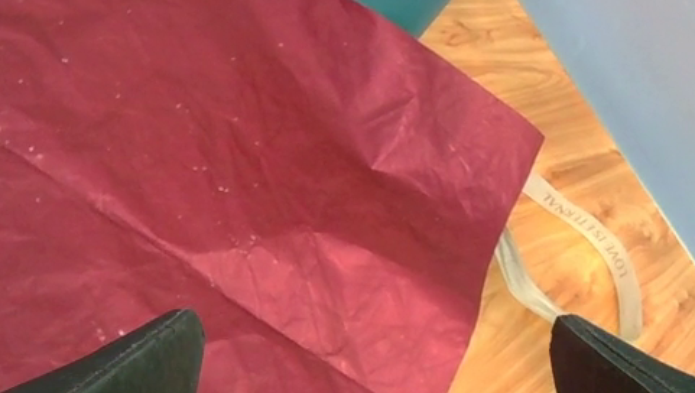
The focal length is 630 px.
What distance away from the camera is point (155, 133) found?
1.256 feet

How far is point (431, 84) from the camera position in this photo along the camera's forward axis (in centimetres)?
47.4

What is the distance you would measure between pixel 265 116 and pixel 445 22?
278 mm

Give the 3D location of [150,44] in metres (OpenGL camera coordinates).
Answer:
(-0.127, 0.098, -0.417)

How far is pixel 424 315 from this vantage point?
404mm

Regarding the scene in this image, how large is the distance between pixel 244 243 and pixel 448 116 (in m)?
0.193

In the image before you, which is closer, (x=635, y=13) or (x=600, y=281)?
(x=600, y=281)

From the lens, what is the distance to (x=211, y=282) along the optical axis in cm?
35.1

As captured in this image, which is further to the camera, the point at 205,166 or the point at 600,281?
the point at 600,281

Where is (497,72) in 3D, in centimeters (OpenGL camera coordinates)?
(15.3, 12.5, -63.7)

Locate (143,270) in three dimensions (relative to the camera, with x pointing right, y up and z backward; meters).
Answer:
(-0.108, -0.040, -0.334)

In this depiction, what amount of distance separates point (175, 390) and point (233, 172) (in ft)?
0.905

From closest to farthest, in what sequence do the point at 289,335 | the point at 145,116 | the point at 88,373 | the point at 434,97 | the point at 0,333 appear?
the point at 88,373
the point at 0,333
the point at 289,335
the point at 145,116
the point at 434,97

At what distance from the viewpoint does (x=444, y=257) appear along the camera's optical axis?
0.439 m

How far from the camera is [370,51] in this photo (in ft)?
1.553

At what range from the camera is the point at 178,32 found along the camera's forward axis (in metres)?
0.436

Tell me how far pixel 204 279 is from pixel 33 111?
0.426 ft

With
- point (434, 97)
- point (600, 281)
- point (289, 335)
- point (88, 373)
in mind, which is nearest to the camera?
point (88, 373)

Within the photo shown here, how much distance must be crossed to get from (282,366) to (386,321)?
7.8cm

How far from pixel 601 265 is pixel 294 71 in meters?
0.327

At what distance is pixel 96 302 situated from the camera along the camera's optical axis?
0.313 meters

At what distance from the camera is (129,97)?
1.272 ft

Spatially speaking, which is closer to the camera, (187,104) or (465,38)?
(187,104)
